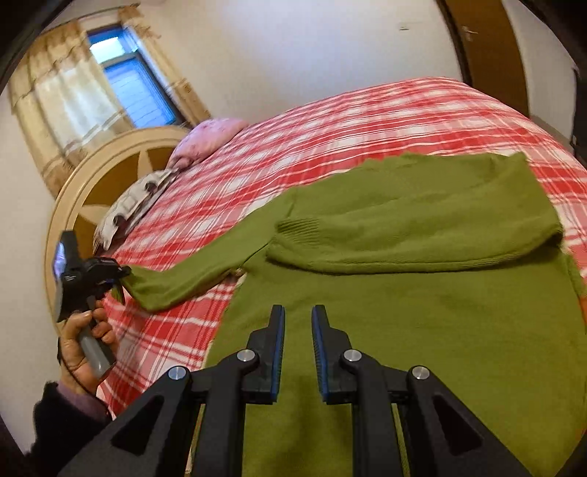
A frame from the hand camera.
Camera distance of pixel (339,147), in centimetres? 45.2 cm
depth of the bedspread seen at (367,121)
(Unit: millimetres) 522 mm
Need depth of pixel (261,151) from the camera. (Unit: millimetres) 703 mm
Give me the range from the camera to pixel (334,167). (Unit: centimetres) 40.1 cm
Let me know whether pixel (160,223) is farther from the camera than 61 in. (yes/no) no
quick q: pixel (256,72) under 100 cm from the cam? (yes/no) no
